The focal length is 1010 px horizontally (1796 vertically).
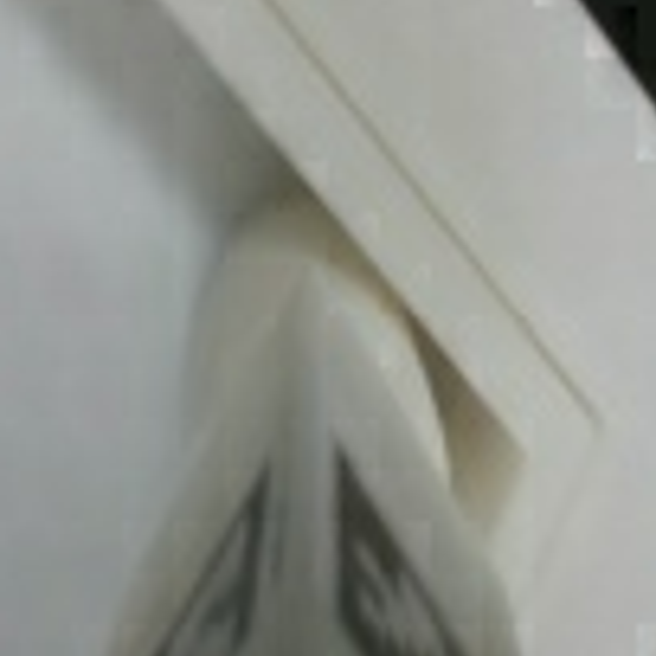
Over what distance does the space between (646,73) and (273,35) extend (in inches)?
2.48

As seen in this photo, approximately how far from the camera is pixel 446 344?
123 mm

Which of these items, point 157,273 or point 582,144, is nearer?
point 582,144

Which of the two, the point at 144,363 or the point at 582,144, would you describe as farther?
the point at 144,363

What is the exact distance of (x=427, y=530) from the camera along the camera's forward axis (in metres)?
0.088

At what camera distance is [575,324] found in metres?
0.124

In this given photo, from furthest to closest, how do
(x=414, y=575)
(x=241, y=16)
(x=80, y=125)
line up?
(x=80, y=125), (x=241, y=16), (x=414, y=575)

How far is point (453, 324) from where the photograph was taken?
4.82 inches

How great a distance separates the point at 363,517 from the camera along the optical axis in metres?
0.076

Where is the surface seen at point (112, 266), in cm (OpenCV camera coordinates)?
(-3.0, -0.5, 14.2)

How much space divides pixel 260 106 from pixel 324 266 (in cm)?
1.9

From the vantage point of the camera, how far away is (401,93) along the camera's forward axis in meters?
0.116

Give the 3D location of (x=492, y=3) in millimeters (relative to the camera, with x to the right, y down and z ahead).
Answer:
(19, -21, 115)

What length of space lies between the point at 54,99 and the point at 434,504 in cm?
6.9

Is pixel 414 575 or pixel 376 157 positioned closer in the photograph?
pixel 414 575

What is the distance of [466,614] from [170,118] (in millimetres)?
69

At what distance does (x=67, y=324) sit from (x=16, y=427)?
11mm

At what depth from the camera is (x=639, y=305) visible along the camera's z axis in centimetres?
12.5

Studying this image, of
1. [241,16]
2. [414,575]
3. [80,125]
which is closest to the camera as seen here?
[414,575]

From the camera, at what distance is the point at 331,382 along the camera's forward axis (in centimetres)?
8.4

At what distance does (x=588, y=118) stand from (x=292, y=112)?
0.114 feet

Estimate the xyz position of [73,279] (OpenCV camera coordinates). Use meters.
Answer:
(-0.035, -0.004, 0.142)

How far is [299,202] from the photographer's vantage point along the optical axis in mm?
142
